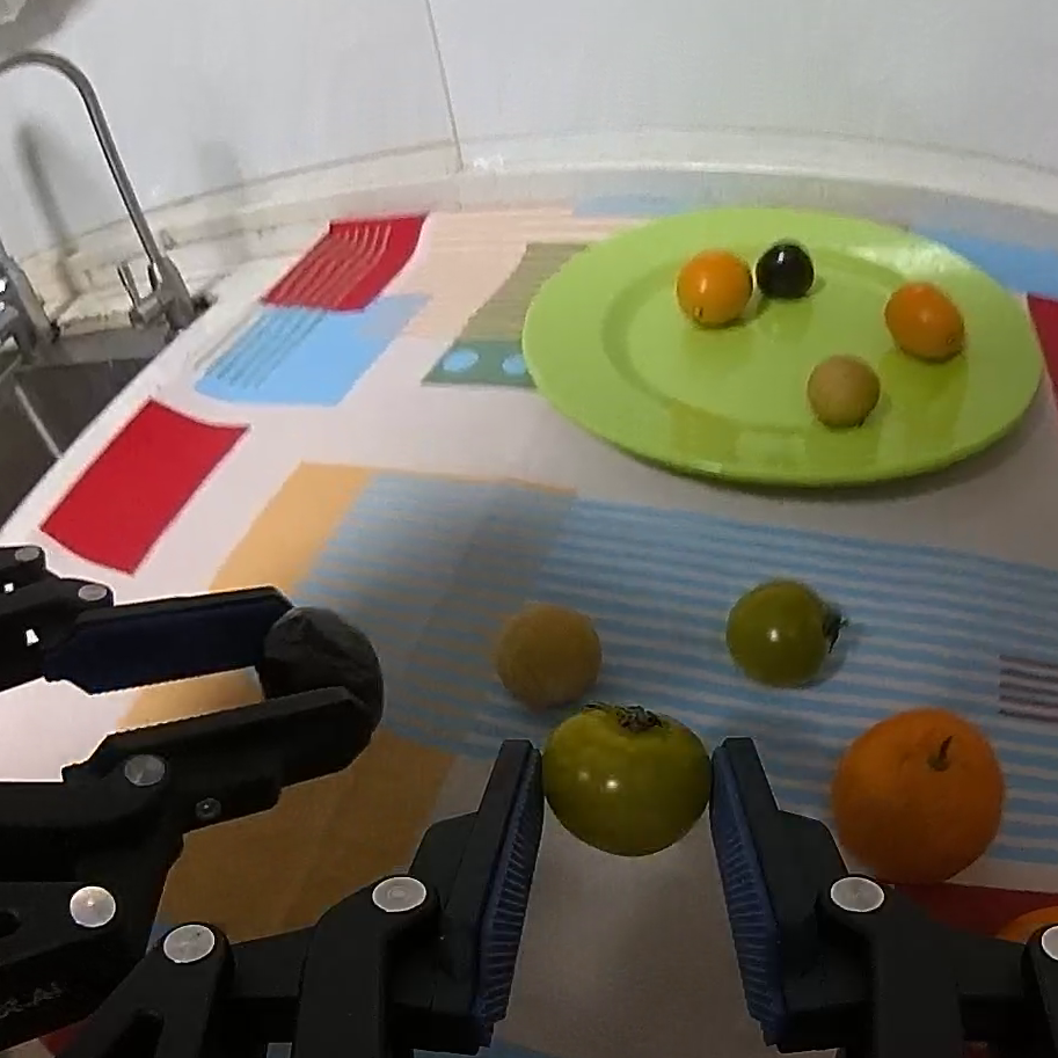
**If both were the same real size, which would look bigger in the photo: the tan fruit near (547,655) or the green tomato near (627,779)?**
The green tomato.

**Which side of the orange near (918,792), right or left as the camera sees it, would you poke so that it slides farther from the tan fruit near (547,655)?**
Left.

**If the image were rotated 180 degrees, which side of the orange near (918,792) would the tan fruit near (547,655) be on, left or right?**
Right.

